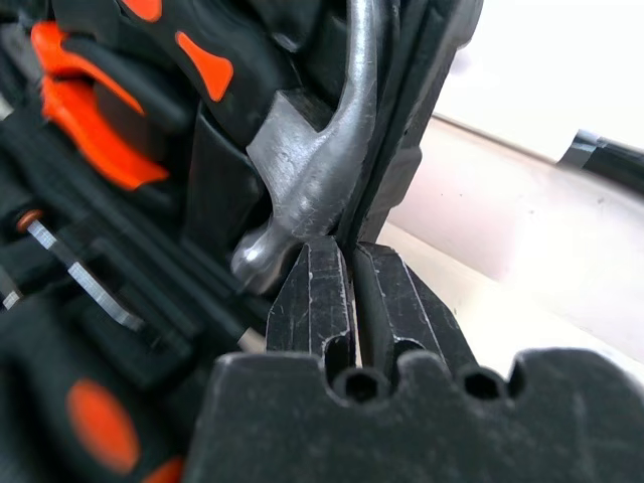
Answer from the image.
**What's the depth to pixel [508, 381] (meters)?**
0.061

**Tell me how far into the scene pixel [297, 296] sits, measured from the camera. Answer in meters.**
0.076

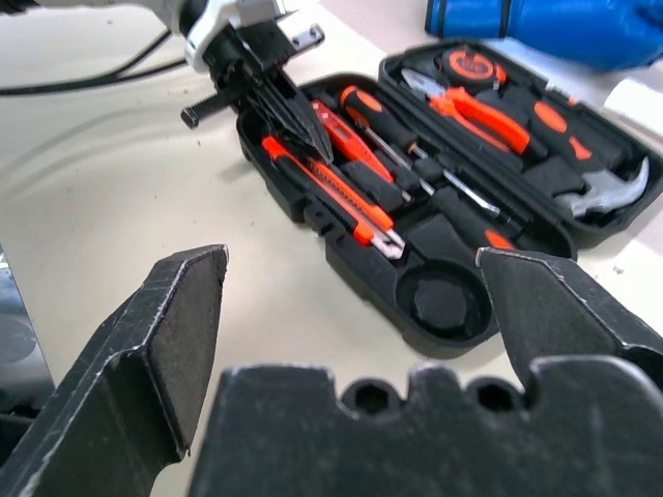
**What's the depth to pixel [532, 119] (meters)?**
0.341

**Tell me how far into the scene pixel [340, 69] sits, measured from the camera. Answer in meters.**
0.397

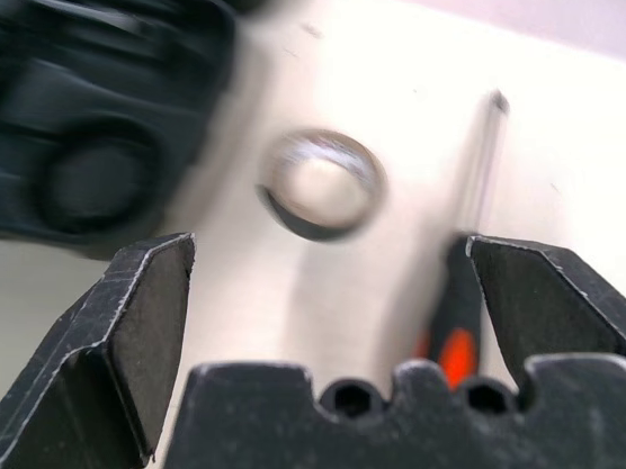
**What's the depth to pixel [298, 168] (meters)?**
0.195

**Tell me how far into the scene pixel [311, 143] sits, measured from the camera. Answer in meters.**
0.200

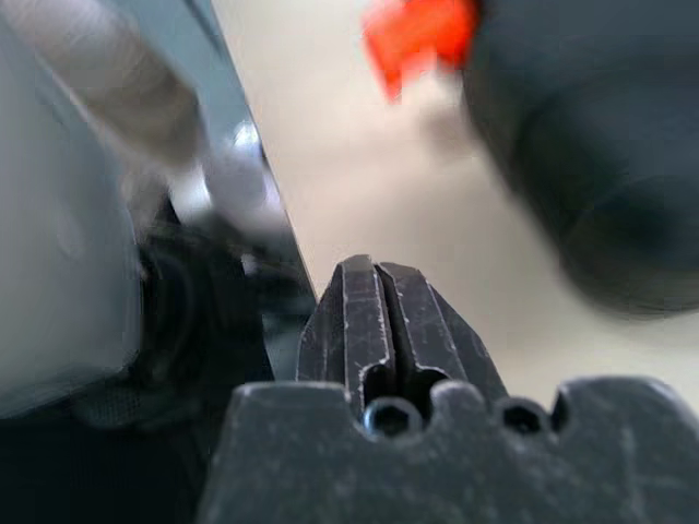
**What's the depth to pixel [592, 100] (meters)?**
0.131

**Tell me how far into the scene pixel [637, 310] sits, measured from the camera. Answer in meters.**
0.148

